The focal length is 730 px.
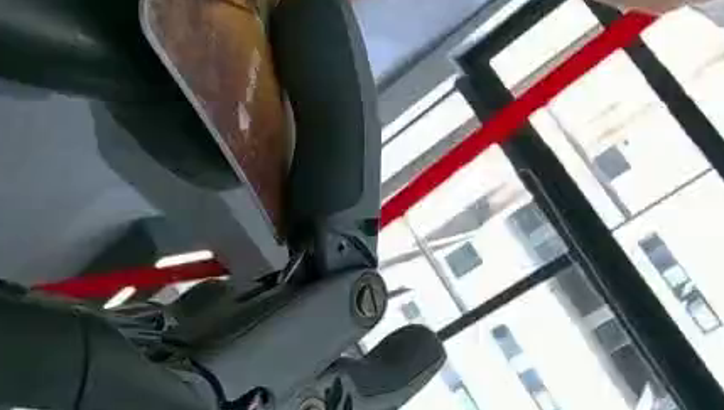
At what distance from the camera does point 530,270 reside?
11.139 ft

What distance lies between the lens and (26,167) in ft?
7.058

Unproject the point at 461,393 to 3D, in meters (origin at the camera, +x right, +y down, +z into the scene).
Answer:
(0.452, 0.869, 3.464)

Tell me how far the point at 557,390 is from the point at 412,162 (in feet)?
4.275

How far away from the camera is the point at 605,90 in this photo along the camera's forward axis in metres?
3.160

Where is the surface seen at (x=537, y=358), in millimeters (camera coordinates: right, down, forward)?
(767, 674, 3326)

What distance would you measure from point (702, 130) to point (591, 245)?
0.620 metres

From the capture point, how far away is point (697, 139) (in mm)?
2925

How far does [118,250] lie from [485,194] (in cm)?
170.7

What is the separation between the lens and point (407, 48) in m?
3.194

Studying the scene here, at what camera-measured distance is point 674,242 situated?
2953 millimetres

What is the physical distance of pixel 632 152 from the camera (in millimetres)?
3072

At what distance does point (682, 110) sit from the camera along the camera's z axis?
9.736ft

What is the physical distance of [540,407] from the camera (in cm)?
329.5

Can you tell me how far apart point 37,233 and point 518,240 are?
2.079m

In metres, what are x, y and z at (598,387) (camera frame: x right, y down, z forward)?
(0.985, 0.762, 3.181)
